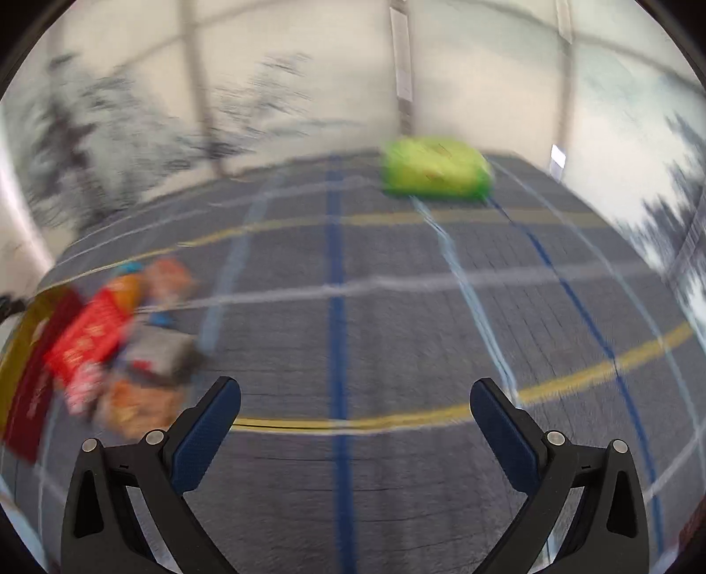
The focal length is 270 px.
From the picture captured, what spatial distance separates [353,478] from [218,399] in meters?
0.072

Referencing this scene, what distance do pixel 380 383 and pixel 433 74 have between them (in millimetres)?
673

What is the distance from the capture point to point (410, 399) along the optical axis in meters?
0.133

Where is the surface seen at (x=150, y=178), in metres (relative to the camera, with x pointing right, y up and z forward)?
(-0.580, 0.321, 0.580)

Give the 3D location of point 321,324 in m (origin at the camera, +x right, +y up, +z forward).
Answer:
(-0.020, -0.024, 0.175)

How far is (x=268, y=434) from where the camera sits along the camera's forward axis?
122 mm

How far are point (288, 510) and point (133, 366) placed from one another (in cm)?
15.6

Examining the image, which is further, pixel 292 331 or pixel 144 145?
pixel 144 145

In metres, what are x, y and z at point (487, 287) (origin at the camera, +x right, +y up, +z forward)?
(0.102, 0.000, 0.190)

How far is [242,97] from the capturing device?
0.503m

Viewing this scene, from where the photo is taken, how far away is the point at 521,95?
48.7 centimetres

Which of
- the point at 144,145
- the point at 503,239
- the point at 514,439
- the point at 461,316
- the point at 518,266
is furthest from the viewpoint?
the point at 144,145

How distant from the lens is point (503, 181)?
0.352 metres

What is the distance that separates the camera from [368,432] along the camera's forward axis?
12.2cm

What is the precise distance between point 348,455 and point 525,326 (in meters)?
0.141

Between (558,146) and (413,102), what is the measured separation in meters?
0.480

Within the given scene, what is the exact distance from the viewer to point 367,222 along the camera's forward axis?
0.265 m

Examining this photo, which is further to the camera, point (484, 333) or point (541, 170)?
point (541, 170)

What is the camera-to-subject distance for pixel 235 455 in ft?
0.371

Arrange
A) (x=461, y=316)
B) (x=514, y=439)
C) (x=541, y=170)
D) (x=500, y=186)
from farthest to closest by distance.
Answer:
(x=541, y=170) → (x=500, y=186) → (x=461, y=316) → (x=514, y=439)

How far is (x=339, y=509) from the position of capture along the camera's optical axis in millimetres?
93

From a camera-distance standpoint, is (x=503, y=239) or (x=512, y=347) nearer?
(x=512, y=347)

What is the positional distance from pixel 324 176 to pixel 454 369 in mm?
324
